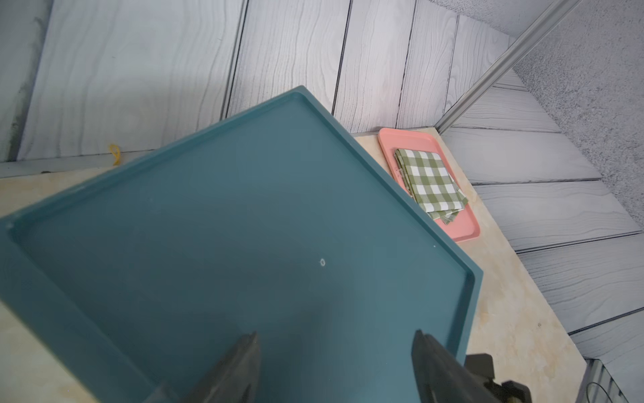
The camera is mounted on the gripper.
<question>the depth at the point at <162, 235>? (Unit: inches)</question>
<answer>The camera is 4.6 inches from the point at <162, 235>.</answer>
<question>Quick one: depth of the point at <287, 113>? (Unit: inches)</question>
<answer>The depth is 7.0 inches.</answer>
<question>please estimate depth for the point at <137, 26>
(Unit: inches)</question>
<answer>Depth: 8.9 inches.</answer>
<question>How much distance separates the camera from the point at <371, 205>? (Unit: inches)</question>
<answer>Around 6.7 inches.</answer>
